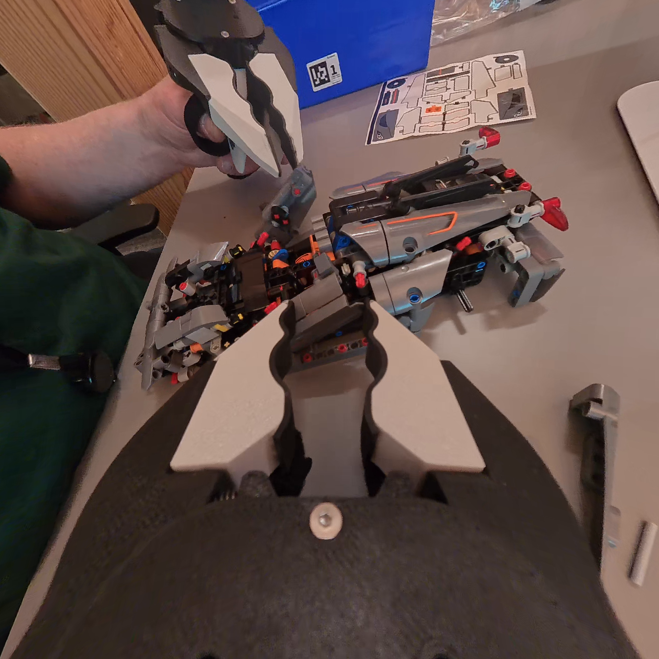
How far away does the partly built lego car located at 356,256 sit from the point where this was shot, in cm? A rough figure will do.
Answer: 15 centimeters
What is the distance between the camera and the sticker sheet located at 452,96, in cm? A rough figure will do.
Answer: 31 centimeters
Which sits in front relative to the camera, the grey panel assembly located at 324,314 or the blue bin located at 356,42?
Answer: The grey panel assembly
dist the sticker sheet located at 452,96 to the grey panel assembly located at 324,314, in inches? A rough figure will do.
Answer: 13 inches
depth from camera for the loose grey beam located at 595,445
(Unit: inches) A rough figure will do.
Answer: 5 inches
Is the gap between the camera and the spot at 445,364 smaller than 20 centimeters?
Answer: Yep
